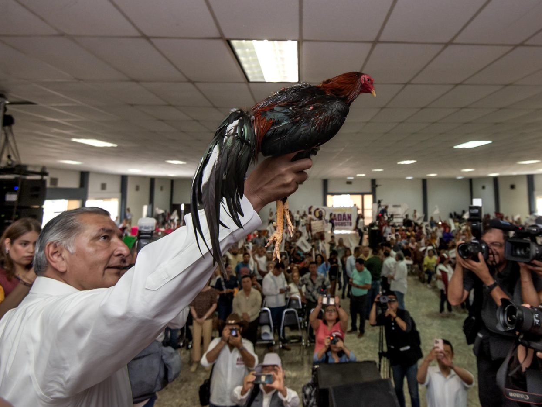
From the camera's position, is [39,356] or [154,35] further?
[154,35]

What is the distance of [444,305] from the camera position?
20.4 ft

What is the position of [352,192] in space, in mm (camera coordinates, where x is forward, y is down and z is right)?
(18934, -688, 5294)

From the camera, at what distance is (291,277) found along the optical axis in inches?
218

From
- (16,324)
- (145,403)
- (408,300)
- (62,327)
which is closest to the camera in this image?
(62,327)

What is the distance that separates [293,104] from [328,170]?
40.0 ft

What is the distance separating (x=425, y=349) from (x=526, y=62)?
3906mm

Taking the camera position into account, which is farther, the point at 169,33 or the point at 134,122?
the point at 134,122

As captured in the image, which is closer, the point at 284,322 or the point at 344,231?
the point at 284,322

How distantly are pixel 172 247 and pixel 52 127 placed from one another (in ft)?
21.6

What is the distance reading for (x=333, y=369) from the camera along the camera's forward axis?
2.65 metres

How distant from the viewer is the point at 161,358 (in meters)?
2.20

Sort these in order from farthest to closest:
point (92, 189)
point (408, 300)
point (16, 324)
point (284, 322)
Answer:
point (92, 189)
point (408, 300)
point (284, 322)
point (16, 324)

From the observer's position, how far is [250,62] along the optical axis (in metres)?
2.83

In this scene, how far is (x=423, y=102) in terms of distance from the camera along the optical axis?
12.9ft

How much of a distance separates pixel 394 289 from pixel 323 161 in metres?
5.45

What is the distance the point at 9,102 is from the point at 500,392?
6.28 m

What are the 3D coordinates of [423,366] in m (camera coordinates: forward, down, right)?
(2.72, 1.52, 1.43)

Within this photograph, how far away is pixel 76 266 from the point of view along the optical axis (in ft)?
3.02

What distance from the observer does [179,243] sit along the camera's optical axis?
54 cm

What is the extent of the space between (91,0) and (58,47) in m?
0.93

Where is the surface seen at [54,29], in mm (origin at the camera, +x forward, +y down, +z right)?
(2277, -1321, -1640)

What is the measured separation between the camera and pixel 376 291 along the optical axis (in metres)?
5.77
